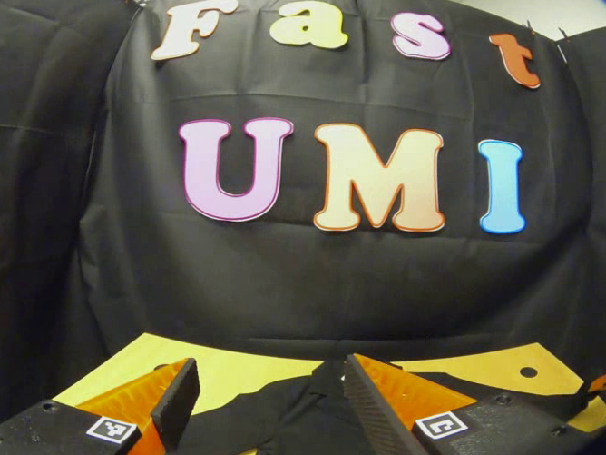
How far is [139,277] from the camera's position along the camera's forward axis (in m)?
0.75

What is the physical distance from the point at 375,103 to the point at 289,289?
590mm

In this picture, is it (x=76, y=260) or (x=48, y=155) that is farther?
(x=76, y=260)

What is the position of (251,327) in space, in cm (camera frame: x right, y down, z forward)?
(-13.8, 32.0, 75.4)

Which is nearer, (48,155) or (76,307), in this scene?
(48,155)

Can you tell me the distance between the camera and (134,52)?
0.64 metres

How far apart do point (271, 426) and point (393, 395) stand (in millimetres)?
382

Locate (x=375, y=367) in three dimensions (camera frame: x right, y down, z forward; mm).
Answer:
(37, 78, 124)

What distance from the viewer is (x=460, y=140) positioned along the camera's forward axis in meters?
0.66

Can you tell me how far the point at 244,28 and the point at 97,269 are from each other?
0.95 m

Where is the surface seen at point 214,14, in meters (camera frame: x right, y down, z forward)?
(-0.256, -0.770, 0.642)

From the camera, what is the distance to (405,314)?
0.74 metres

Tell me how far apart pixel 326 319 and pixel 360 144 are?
522 millimetres

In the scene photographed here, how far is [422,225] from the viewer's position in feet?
2.31

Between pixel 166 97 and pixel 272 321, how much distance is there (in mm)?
774

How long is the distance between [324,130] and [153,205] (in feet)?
1.65

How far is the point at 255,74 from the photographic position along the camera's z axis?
0.65 metres

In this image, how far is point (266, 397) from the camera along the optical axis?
0.42m

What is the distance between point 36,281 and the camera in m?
0.50

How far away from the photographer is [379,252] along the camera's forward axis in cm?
70.8
